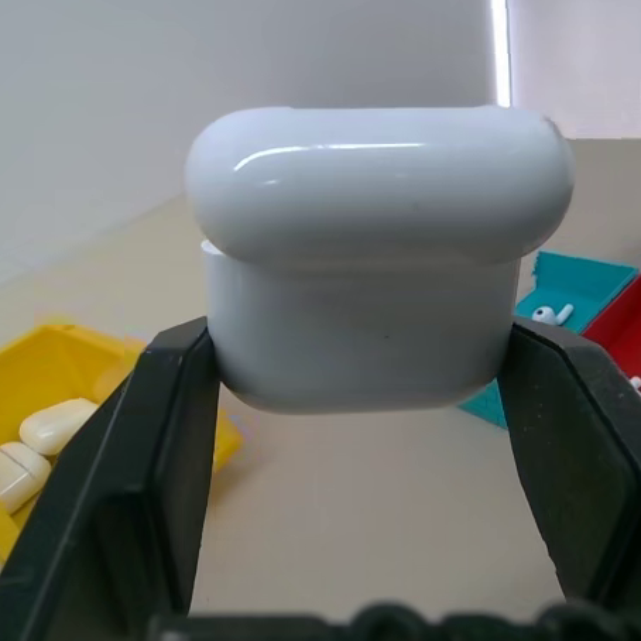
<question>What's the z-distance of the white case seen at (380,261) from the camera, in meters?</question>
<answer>Looks like 0.074 m.</answer>
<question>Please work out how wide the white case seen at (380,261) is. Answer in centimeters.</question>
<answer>Looks like 4.5 cm.</answer>
